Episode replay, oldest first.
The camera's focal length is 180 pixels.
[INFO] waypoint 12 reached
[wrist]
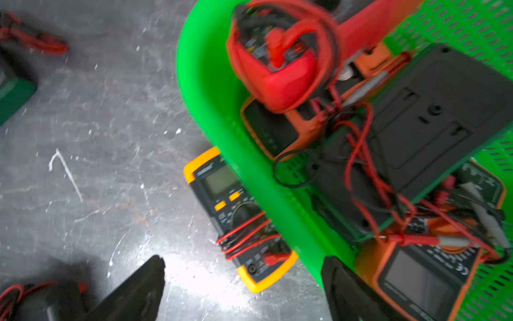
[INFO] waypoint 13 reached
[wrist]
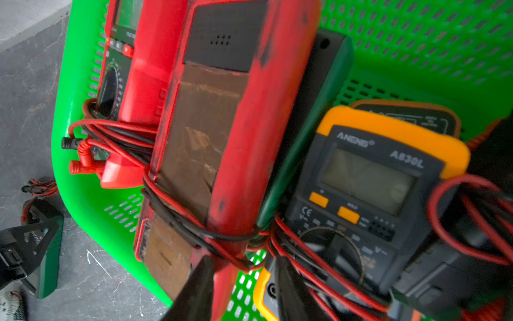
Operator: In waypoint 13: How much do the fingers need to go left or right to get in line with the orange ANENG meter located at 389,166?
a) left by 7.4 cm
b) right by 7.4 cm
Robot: b)
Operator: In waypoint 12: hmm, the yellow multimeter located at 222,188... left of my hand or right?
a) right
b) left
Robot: b)
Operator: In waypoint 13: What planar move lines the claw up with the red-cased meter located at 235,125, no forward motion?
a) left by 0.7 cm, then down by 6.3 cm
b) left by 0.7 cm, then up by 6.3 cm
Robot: b)
